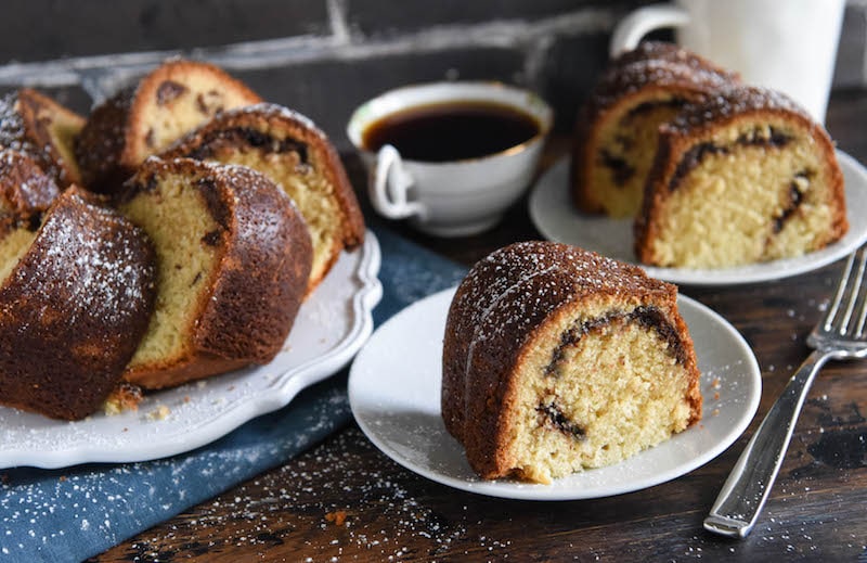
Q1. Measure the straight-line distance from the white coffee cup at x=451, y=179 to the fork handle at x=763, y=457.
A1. 247 mm

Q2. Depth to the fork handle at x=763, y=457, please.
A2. Its depth is about 552 mm.

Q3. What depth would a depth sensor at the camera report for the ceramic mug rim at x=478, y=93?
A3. I'd estimate 806 mm.

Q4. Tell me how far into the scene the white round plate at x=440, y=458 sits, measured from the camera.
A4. Looks like 560 mm.

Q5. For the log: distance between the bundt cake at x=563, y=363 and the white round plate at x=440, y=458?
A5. 63 mm

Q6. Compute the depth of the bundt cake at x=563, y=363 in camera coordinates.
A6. The depth is 539 mm.

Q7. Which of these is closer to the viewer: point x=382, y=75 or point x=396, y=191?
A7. Should be point x=396, y=191.

